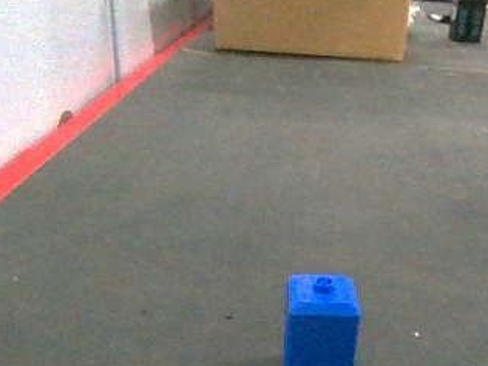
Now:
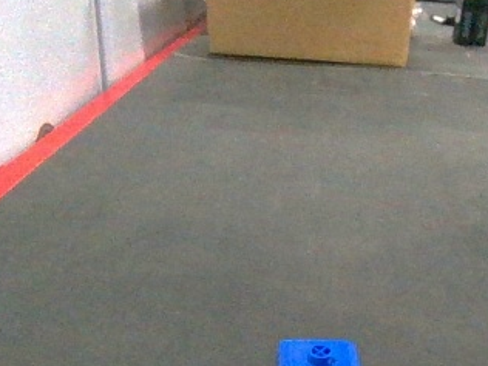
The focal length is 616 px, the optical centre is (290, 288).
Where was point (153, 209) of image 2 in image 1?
[170, 184]
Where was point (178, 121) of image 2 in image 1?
[189, 109]
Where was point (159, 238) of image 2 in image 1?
[177, 208]
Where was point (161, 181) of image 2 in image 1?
[176, 161]
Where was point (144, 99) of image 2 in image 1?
[156, 90]
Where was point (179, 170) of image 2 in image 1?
[192, 152]
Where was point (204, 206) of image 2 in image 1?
[216, 182]
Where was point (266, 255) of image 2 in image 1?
[273, 223]
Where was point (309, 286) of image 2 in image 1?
[312, 248]
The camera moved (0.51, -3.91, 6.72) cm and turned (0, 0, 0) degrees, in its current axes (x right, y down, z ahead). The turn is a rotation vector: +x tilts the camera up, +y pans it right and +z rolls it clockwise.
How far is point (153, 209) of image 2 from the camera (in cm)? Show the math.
Same point in image 1: (170, 184)
Lens distortion: small
With the camera's turn undone = (170, 184) rotated by (0, 0, 0) degrees = (170, 184)
Shift in y = 184 - 209 = -25 px
Pixels from centre = 184 - 288 = -104 px
Depth = (focal length · move down - pixels from centre · move ahead) / shift = (616 · (-3.91) - (-104) · 6.72) / (-25) = (-2408.56 - (-698.88)) / (-25) = -1709.68 / (-25) = 68.4 cm
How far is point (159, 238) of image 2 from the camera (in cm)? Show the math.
Same point in image 1: (177, 208)
Lens distortion: small
With the camera's turn undone = (177, 208) rotated by (0, 0, 0) degrees = (177, 208)
Shift in y = 208 - 238 = -30 px
Pixels from centre = 208 - 288 = -80 px
Depth = (focal length · move down - pixels from centre · move ahead) / shift = (616 · (-3.91) - (-80) · 6.72) / (-30) = (-2408.56 - (-537.6)) / (-30) = -1870.96 / (-30) = 62.4 cm
